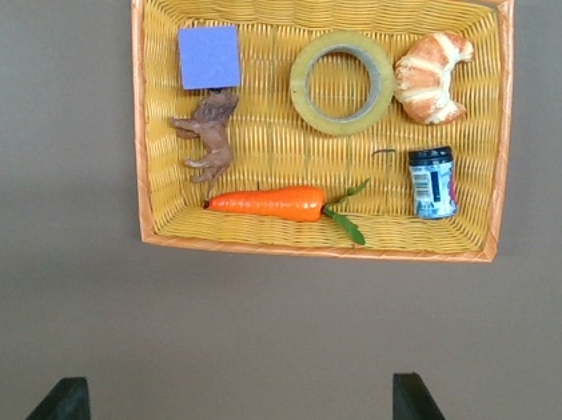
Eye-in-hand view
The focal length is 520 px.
If a spotlight sweeping sideways lit the brown toy animal at (210,120) first and then the tape at (351,43), which way was it moving, left or right?
A. left B. right
B. right
Using only one horizontal arrow key, which one, right or left, walks a crosshair from the brown toy animal at (210,120) onto the carrot at (298,203)?
A. right B. left
A. right
